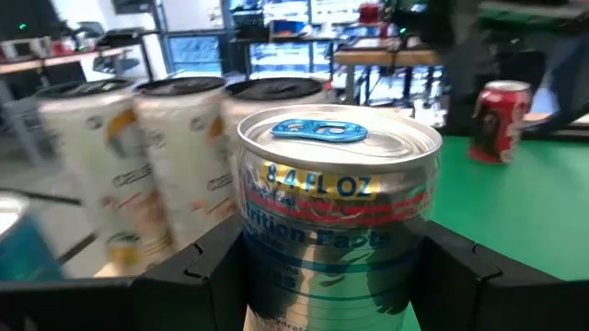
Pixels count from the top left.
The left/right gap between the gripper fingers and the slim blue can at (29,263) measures 0.096 meters to the left.
